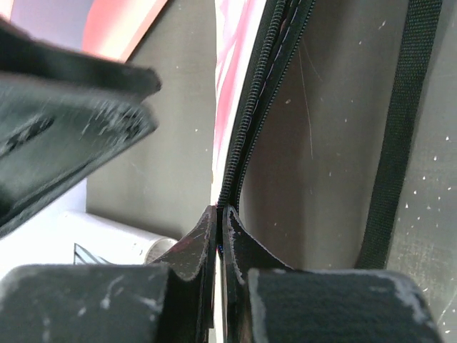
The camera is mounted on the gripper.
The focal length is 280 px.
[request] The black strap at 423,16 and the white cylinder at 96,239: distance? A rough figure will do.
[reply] 20 in
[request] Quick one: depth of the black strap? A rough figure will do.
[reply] 8 in
